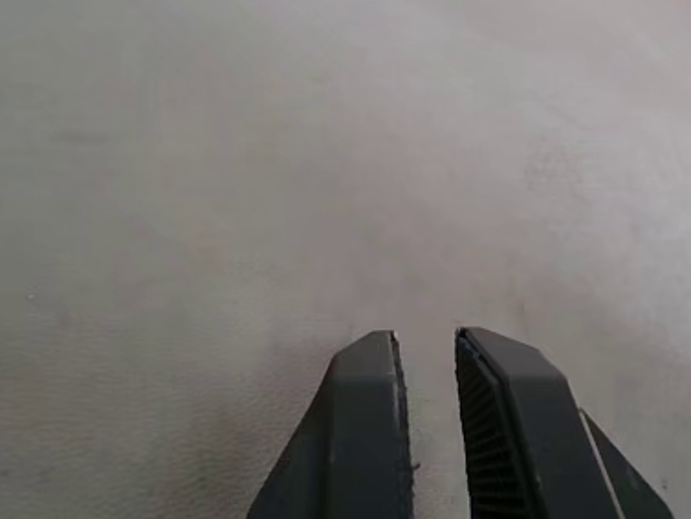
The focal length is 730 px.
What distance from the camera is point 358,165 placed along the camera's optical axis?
6.11 inches

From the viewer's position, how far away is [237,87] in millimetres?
153

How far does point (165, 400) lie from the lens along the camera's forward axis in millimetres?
98

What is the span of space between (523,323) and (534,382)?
0.234ft

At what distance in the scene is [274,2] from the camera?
0.604 ft

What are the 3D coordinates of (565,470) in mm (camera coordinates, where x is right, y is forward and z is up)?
(20, 66, -20)

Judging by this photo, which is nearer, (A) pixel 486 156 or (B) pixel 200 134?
(B) pixel 200 134

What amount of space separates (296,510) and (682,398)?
0.399ft

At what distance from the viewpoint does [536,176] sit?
7.65 inches

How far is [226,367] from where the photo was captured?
4.20 inches

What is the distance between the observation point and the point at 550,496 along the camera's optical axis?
6.3cm

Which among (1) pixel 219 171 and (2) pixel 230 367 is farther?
(1) pixel 219 171

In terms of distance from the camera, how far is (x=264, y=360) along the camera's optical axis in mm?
111

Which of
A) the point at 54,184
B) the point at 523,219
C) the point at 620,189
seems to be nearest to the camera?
the point at 54,184

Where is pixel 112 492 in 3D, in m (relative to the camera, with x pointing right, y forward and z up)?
(-0.028, 0.087, -0.028)

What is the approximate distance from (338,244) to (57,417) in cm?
6.2

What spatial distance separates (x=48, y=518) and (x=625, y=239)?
0.163 m

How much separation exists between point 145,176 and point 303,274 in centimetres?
3.2

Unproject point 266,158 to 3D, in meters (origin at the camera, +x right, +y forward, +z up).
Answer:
(-0.015, 0.142, 0.019)

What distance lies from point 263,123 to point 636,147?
0.503ft

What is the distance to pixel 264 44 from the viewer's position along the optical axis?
0.169 m

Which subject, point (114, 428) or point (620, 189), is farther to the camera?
point (620, 189)

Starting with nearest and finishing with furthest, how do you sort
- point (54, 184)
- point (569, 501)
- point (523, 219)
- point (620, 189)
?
point (569, 501) → point (54, 184) → point (523, 219) → point (620, 189)
